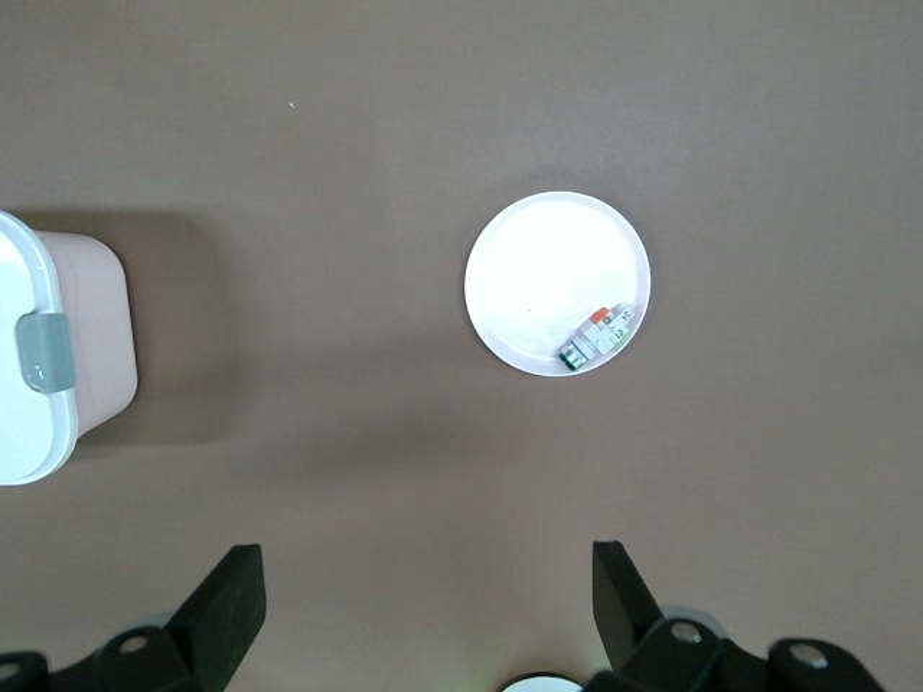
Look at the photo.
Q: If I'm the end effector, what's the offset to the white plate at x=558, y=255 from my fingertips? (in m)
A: Right: 0.110 meters, up: 0.106 meters and forward: 0.417 meters.
